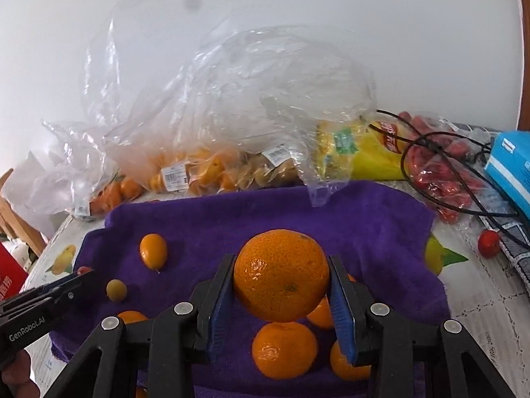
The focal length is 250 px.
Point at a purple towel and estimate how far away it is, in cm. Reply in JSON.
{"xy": [371, 224], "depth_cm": 22.1}
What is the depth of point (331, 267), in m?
0.106
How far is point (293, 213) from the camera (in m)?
0.268
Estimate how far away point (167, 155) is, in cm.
32.6
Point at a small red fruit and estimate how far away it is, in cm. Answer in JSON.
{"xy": [488, 246], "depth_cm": 17.7}
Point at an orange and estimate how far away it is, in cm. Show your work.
Position in the image: (280, 268)
Edge pixels: (233, 270), (328, 280)
Span in pixels = √((328 − 233)² + (280 − 270)²) = 96 px
Real span ≈ 4.0 cm
Depth = focal length × real span / span in pixels = 250 × 4.0 / 96 = 10.4 cm
